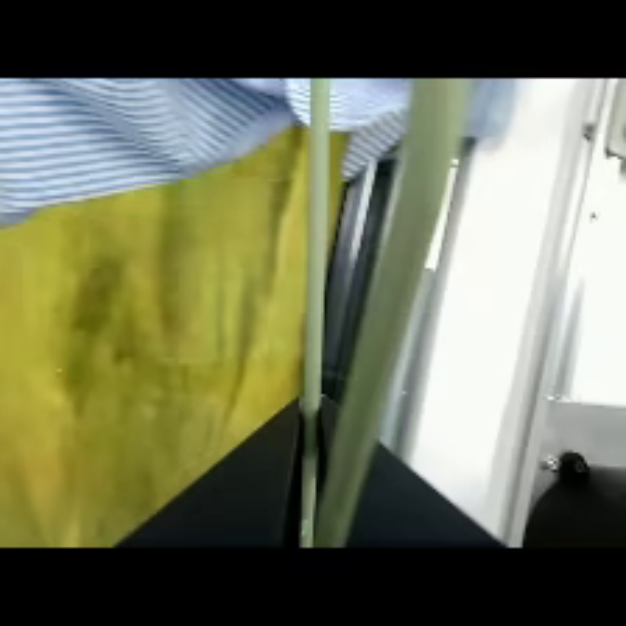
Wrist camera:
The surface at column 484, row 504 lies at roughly 42 centimeters from the camera.
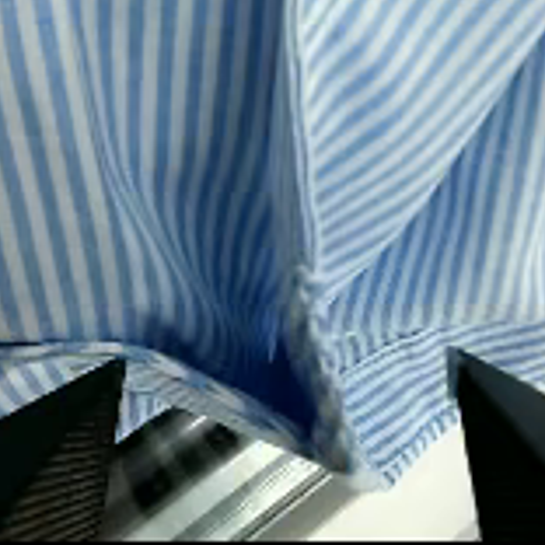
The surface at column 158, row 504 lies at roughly 25 centimeters from the camera.
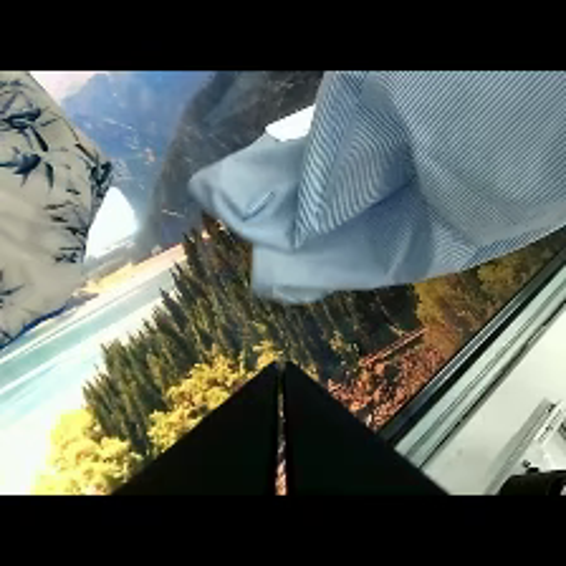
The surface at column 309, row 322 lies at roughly 76 centimeters from the camera.
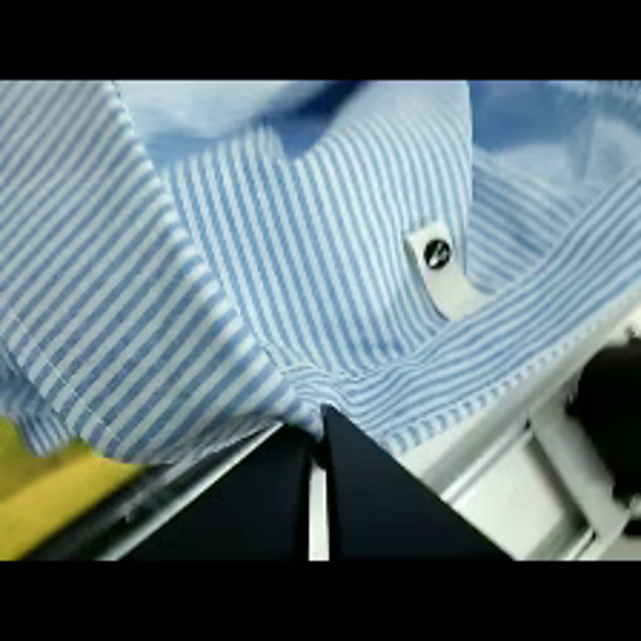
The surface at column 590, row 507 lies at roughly 55 centimeters from the camera.
